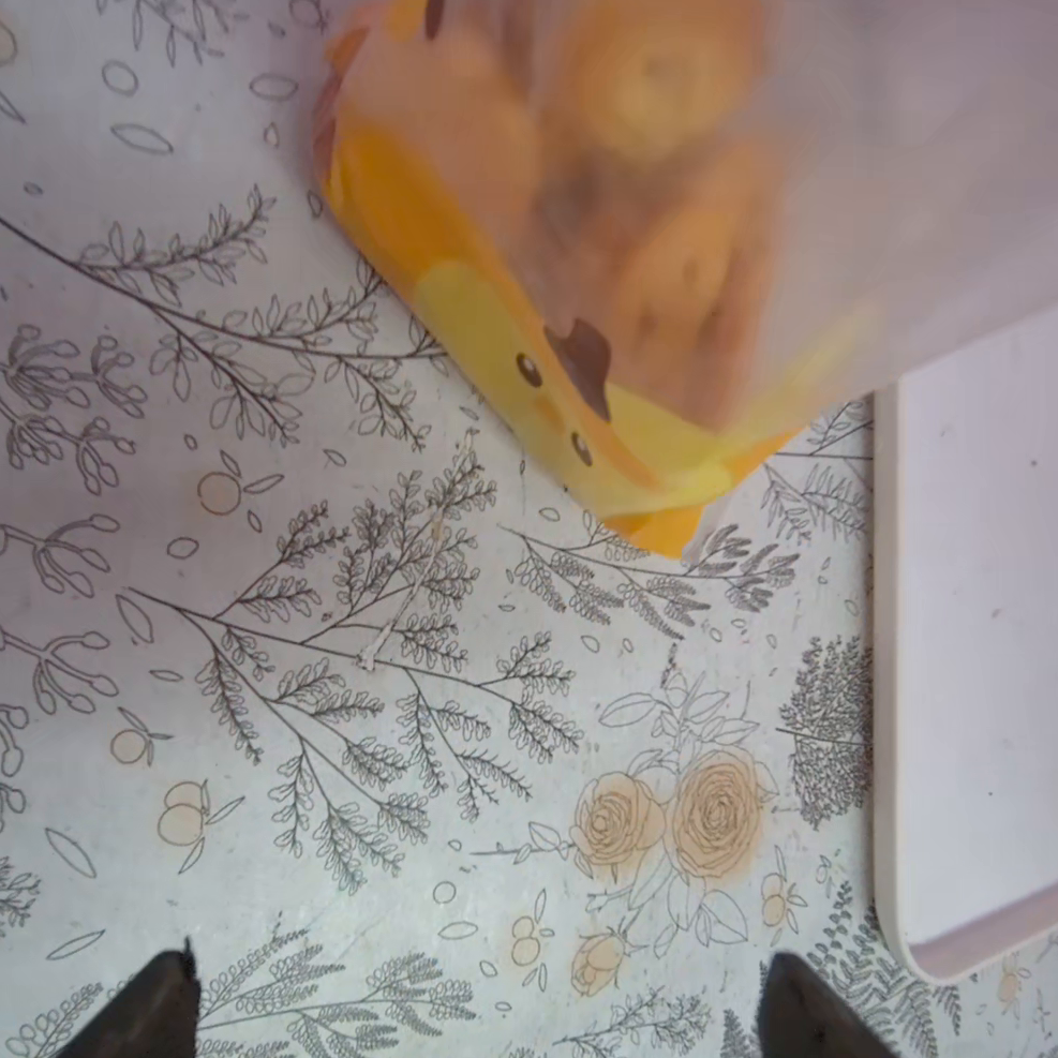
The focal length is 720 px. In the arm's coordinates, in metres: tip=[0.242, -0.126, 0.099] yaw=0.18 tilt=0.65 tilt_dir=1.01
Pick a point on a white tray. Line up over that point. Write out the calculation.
White tray: pixel (1057, 447)
Spot straight below the gripper: (321, 796)
Gap right in the image ≈ 0.305 m
Gap up in the image ≈ 0.097 m
Image right, in the arm's axes = (cos(yaw), sin(yaw)) = (cos(0.18), sin(0.18)) = (0.984, 0.179)
Image up, in the arm's axes = (-sin(yaw), cos(yaw)) = (-0.179, 0.984)
Move = gap right * image right + gap up * image up = 0.305 * (0.984, 0.179) + 0.097 * (-0.179, 0.984) = (0.283, 0.150) m
Target = tip + move = (0.242, -0.126) + (0.283, 0.150) = (0.525, 0.024) m
Distance to move = sqrt(0.283^2 + 0.150^2) = 0.320 m
Lined up to begin with (within 0.02 m)? 0.320 >= 0.02, so no
